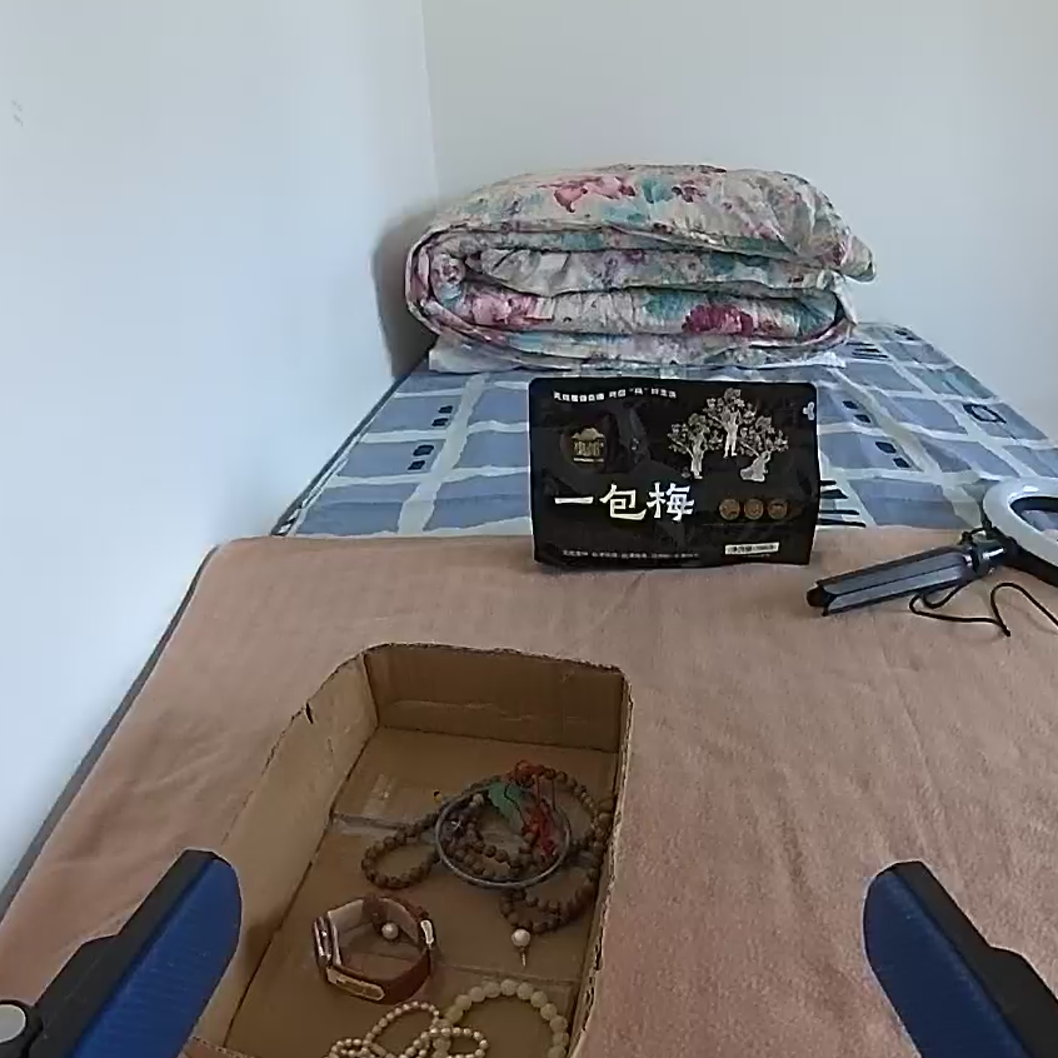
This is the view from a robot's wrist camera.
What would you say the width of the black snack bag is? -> Close to 14.6 centimeters.
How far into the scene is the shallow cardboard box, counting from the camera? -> Maybe 47.2 centimeters.
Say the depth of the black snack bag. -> Around 59.3 centimeters.
